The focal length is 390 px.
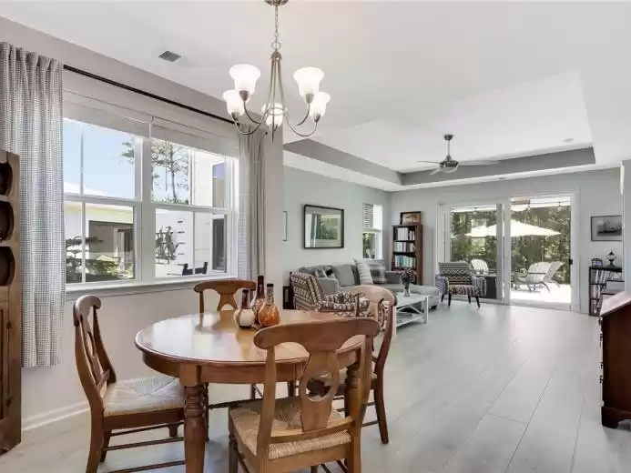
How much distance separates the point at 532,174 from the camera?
23.1 feet

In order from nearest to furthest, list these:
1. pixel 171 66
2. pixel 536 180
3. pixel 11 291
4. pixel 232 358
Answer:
1. pixel 232 358
2. pixel 11 291
3. pixel 171 66
4. pixel 536 180

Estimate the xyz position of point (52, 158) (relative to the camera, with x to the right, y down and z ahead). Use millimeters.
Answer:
(-1652, -488, 2313)

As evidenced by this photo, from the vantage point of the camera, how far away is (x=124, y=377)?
2841mm

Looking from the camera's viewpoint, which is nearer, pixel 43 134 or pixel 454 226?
pixel 43 134

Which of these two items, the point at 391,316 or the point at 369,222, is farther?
the point at 369,222

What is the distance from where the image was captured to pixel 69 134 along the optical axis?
2.64 metres

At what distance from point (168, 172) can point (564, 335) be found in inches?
204

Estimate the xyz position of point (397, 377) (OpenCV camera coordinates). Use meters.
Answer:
(0.71, 1.24, 3.44)

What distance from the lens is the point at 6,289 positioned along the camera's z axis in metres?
1.99

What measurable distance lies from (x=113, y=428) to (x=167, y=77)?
2.57 meters

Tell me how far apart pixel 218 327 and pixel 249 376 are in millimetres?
645

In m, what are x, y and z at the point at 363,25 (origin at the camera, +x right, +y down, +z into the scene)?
(0.29, -1.28, 2.36)

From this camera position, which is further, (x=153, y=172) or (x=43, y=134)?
(x=153, y=172)

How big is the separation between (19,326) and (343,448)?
1892mm

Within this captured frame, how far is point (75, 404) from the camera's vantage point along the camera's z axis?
8.25ft

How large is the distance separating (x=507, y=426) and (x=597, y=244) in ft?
18.3

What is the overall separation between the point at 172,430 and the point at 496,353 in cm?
347

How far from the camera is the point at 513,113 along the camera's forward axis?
14.9 feet

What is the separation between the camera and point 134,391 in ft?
6.18

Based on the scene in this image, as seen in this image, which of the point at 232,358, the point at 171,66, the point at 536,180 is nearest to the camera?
the point at 232,358

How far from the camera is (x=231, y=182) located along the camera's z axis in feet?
12.2

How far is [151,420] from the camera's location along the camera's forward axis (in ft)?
5.62
